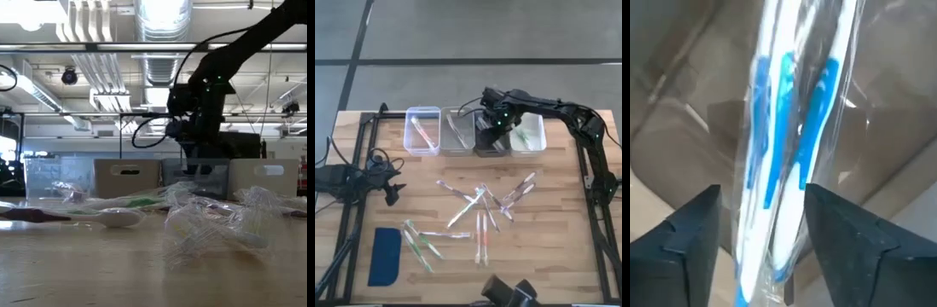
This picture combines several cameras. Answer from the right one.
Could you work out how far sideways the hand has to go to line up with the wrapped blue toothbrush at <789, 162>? right: 1.0cm
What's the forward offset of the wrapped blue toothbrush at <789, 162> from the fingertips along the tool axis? approx. 1.9cm
